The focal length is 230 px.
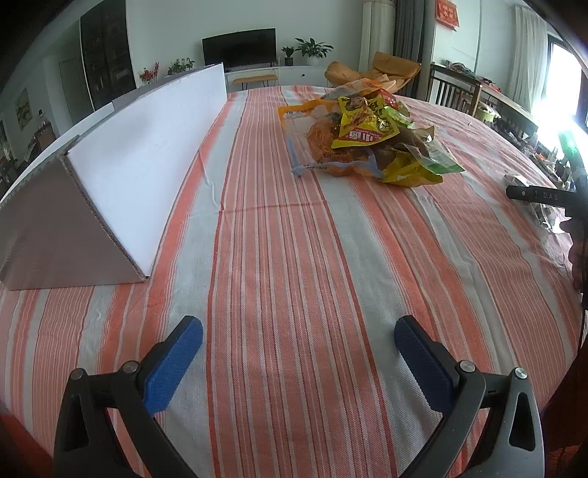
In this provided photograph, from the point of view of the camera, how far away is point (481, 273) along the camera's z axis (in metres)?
0.130

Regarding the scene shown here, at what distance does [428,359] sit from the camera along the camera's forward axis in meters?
0.072

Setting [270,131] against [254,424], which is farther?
[270,131]

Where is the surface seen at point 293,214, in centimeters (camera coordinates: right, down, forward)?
(-0.3, -2.8, 16.6)

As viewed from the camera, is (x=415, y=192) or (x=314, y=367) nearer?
(x=314, y=367)

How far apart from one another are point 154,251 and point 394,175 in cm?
21.1

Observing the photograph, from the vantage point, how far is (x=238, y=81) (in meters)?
1.861

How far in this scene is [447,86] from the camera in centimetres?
134.4

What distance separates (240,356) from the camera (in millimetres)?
103

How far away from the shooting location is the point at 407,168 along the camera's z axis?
181 millimetres

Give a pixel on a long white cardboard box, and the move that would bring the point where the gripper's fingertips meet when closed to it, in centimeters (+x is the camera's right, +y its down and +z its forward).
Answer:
[121,176], offset (-10.4, -8.0, -3.2)

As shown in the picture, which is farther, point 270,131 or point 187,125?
point 270,131

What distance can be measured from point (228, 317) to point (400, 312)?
0.096m

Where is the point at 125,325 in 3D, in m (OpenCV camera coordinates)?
(-0.109, 0.046, 0.108)

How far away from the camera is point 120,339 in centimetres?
10.2

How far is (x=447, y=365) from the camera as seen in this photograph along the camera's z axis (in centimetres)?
6.3

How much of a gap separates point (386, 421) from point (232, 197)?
189mm

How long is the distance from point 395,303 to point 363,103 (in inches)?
9.76
